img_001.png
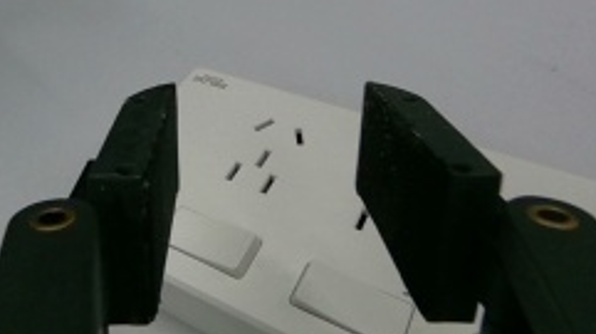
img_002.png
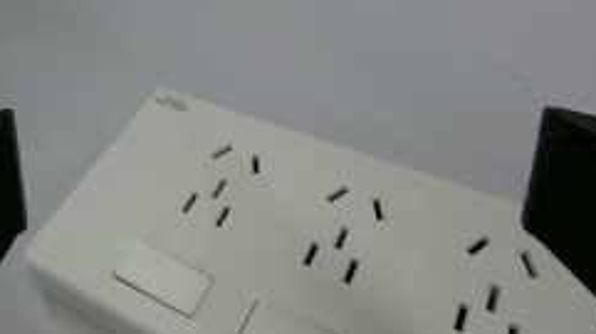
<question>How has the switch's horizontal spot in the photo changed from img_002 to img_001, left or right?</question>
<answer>Right.</answer>
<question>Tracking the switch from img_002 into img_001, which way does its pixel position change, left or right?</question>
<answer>Right.</answer>
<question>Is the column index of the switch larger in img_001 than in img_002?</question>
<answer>Yes.</answer>
